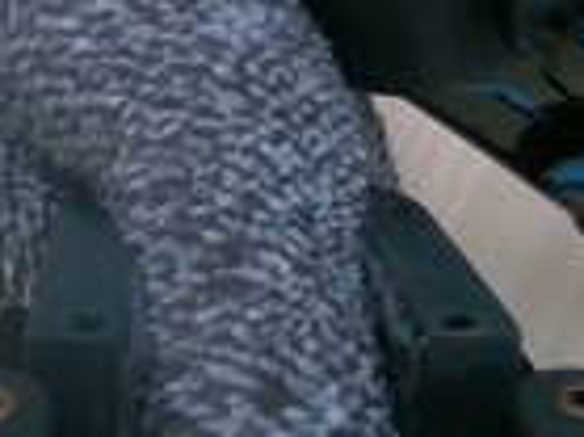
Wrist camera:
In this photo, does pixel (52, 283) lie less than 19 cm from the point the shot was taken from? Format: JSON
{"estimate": true}

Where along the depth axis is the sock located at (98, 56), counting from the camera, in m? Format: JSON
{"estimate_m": 0.09}

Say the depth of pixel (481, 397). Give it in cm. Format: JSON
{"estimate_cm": 8}

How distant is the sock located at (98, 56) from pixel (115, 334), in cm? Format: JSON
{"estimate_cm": 3}

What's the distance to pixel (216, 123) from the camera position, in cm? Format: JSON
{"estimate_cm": 9}

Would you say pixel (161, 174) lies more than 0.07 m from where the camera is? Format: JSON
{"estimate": true}

